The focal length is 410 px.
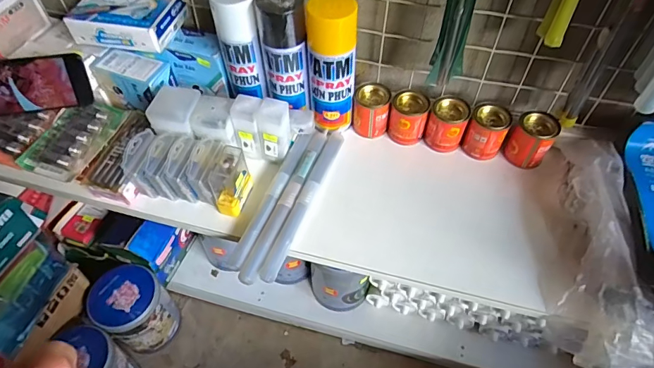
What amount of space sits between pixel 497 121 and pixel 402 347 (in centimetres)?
45.9

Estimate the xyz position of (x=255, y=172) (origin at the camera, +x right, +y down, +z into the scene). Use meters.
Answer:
(-0.108, -0.018, 0.622)

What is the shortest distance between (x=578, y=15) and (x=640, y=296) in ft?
1.151

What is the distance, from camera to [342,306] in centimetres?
76.5

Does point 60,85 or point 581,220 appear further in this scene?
point 60,85

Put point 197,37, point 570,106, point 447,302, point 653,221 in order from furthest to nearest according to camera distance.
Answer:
1. point 447,302
2. point 197,37
3. point 570,106
4. point 653,221

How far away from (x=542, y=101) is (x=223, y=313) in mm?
709

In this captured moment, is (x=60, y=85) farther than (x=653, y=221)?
Yes

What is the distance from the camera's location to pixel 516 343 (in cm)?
74.4

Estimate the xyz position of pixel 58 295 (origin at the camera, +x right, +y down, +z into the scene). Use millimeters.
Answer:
(-437, 181, 672)

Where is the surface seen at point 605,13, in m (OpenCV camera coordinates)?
(0.338, -0.207, 0.500)

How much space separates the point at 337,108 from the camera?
0.615 meters

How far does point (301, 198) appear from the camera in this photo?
57.3 centimetres

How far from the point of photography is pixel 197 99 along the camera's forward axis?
0.583m

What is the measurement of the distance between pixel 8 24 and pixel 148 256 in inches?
16.47

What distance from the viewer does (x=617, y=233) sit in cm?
48.4

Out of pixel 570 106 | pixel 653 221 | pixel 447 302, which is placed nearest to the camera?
pixel 653 221

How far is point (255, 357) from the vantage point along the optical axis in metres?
0.800

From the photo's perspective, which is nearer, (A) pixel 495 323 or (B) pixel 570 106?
(B) pixel 570 106

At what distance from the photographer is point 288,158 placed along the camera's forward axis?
24.03 inches

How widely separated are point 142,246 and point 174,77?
0.992 ft

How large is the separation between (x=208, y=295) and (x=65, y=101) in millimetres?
440

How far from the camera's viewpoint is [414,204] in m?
0.625
